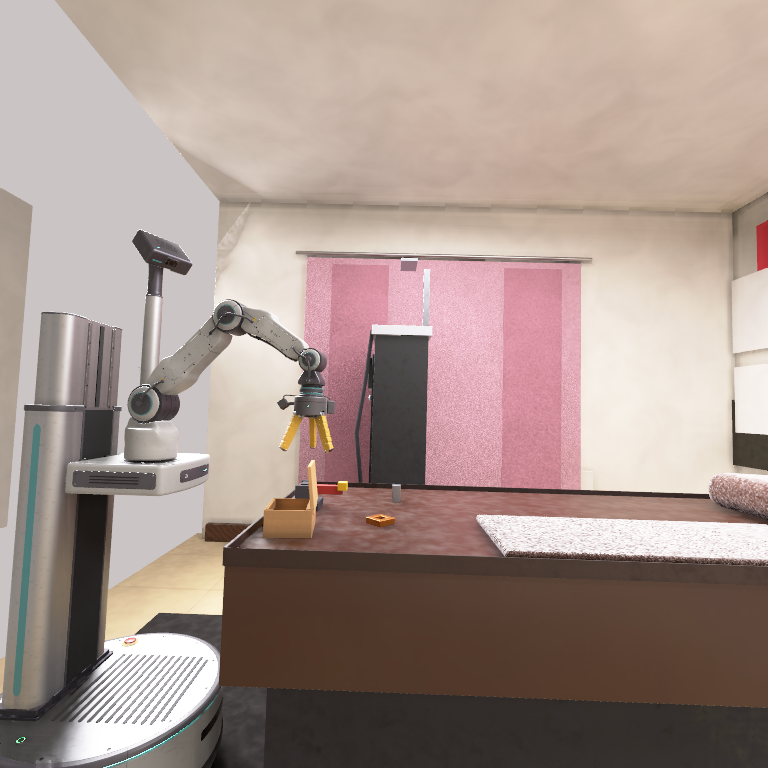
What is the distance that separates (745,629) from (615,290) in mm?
2996

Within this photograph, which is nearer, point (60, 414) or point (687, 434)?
point (60, 414)

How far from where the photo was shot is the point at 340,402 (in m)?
3.298

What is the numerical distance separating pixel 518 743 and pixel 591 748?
166 mm

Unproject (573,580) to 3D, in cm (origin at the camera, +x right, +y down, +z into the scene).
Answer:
(40.4, 41.9, 91.2)

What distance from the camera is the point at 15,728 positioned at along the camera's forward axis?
1016 mm

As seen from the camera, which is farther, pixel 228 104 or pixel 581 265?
pixel 581 265

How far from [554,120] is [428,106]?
723mm

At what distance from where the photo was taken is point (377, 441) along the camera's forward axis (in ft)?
8.776

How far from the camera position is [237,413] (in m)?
3.380

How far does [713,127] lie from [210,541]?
4.242m

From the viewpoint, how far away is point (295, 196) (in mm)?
3364

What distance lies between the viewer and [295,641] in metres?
0.912

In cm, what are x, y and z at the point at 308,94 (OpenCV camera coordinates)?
(-40.0, -153.3, 226.2)

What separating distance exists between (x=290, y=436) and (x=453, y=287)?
2.520 meters

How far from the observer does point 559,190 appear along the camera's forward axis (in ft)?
10.358

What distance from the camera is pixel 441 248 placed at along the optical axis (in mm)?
3436

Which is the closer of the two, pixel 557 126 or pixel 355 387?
pixel 557 126

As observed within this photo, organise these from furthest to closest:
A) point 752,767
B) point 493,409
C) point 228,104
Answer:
point 493,409 → point 228,104 → point 752,767

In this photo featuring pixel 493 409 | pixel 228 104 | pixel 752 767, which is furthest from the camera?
pixel 493 409

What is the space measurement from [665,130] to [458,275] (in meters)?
1.496

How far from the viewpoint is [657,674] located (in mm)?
898

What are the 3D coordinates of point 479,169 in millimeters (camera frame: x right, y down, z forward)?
(651, -1463, 2914)
